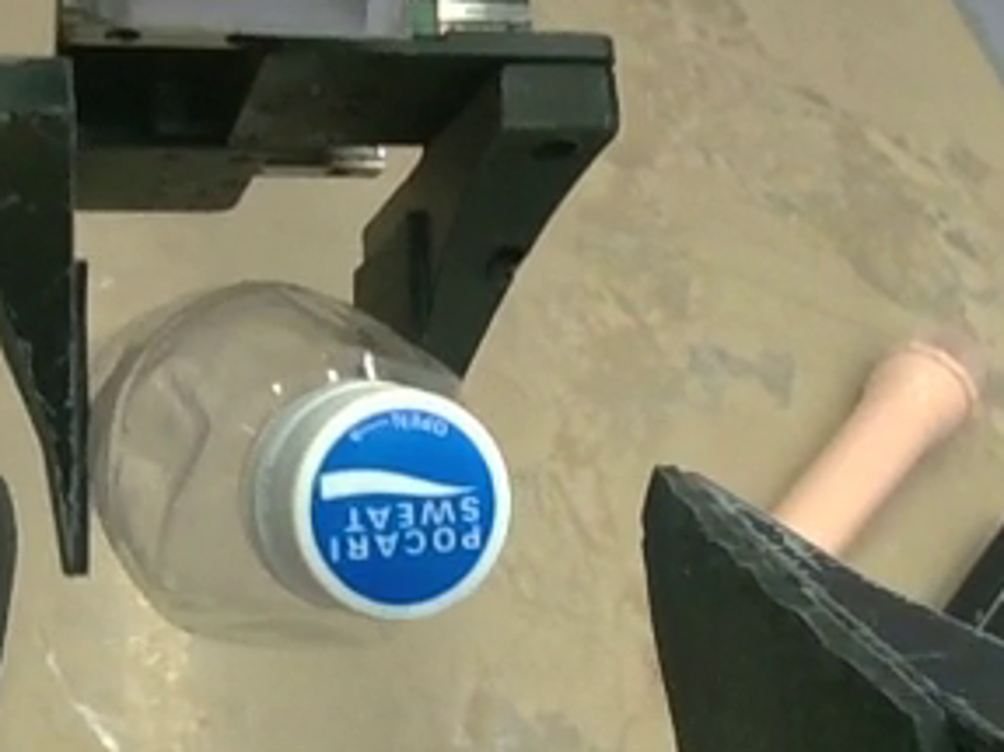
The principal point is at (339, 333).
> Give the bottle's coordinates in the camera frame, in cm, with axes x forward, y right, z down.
(16.8, -0.5, 1.8)
